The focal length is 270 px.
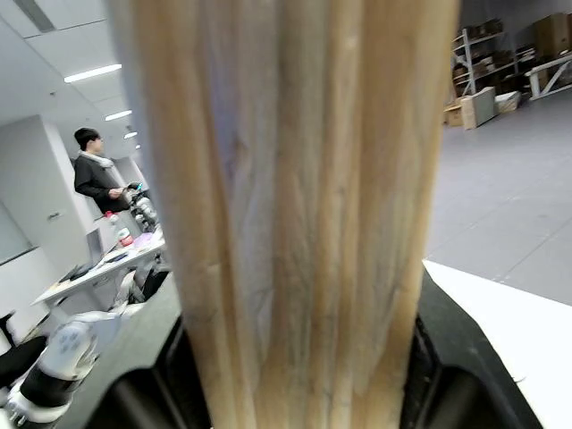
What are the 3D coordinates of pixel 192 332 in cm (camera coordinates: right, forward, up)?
(-2.3, 6.0, -2.3)

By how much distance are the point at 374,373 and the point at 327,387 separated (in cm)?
1.2

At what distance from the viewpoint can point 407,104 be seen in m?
0.048

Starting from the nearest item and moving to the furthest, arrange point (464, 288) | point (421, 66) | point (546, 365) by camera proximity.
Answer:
point (421, 66) < point (546, 365) < point (464, 288)

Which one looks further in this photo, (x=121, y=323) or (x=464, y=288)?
(x=464, y=288)

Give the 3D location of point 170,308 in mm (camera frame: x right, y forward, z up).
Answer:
(-30, 64, -19)

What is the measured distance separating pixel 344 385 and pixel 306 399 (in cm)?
1.0

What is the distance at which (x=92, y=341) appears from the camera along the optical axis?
342mm

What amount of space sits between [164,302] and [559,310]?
1.594 feet

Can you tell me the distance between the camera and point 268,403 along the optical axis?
0.066 meters

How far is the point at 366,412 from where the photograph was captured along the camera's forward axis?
0.065 metres

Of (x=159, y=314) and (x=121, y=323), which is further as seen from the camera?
(x=121, y=323)

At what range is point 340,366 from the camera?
6.2 cm

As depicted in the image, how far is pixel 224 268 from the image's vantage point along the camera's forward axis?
0.057 metres

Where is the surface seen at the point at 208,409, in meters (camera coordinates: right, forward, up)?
(-0.022, 0.066, -0.044)

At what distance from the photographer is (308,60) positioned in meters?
0.046

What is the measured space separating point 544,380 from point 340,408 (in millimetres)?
361

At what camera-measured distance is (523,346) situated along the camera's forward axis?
332mm

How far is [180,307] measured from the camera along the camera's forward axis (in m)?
0.064

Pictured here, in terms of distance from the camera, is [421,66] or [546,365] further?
[546,365]

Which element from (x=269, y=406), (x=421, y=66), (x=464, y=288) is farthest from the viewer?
(x=464, y=288)

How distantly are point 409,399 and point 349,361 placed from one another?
16mm

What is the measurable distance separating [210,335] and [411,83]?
6.4cm
